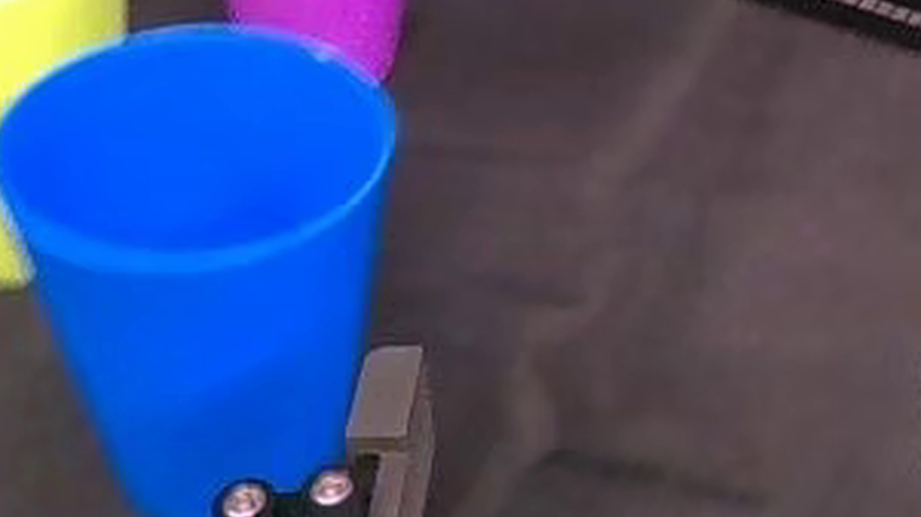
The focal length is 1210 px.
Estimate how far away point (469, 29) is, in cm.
38.3
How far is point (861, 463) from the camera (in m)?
0.260
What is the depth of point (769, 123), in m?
0.359
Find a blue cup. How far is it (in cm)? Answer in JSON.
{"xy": [194, 175], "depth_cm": 23.5}
